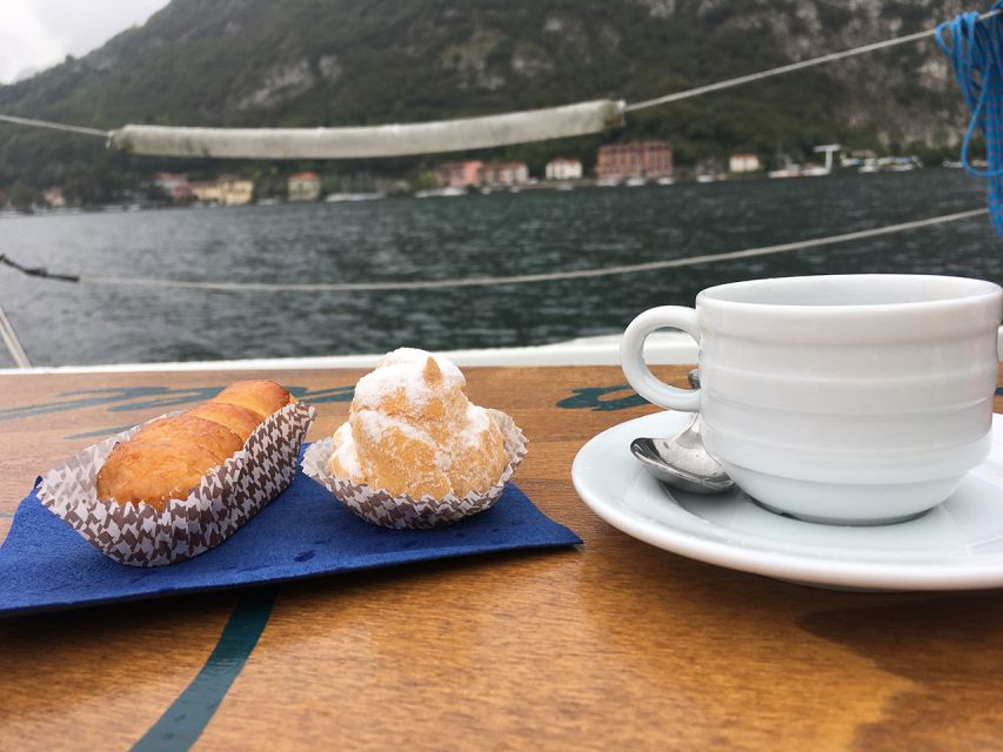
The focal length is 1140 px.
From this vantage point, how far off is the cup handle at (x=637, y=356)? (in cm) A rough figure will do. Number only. 37
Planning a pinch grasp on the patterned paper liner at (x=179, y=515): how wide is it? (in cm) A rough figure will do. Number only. 4
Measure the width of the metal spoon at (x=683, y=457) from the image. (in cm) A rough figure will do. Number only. 2
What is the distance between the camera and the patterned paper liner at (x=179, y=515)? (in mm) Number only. 321
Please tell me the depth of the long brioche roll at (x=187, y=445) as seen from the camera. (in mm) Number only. 345
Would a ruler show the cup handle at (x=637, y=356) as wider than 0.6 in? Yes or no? Yes
